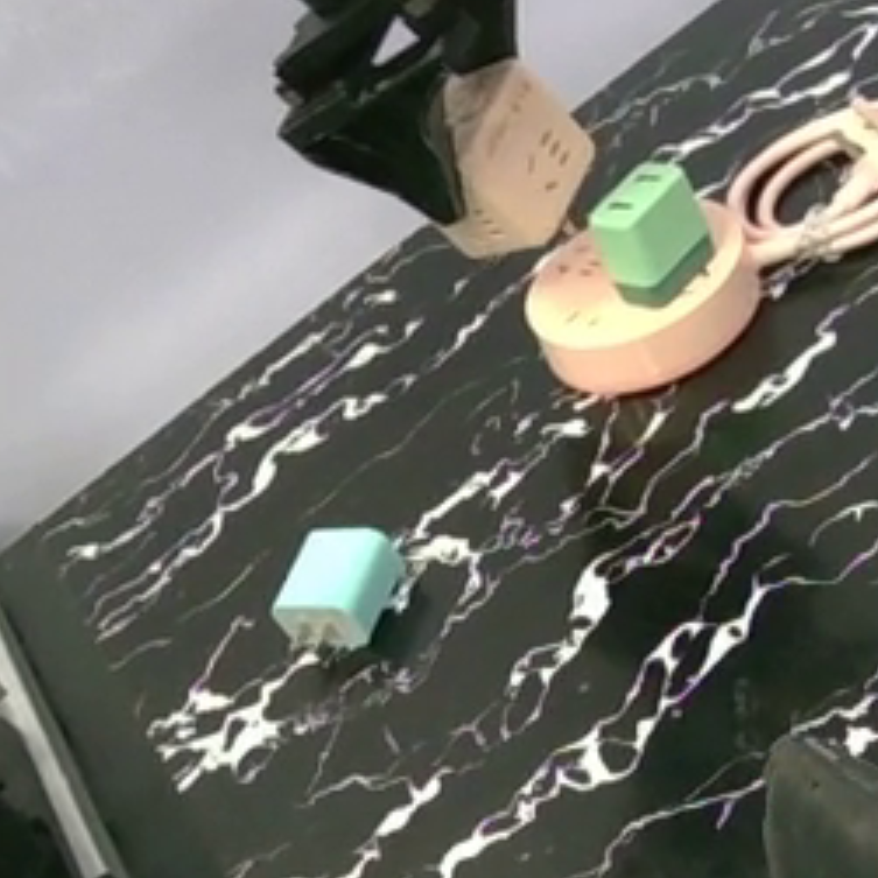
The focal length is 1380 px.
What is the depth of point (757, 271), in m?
0.598
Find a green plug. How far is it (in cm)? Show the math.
Position in the image: (645, 229)
Edges: (626, 181), (681, 291)
Apparent size = sqrt((681 - 626)**2 + (291 - 181)**2) = 123 px
True size ~ 5.0 cm
Distance = focal length * true size / apparent size = 1380 * 5.0 / 123 = 56.1 cm
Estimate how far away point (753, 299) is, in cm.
58.7
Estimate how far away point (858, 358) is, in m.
0.546
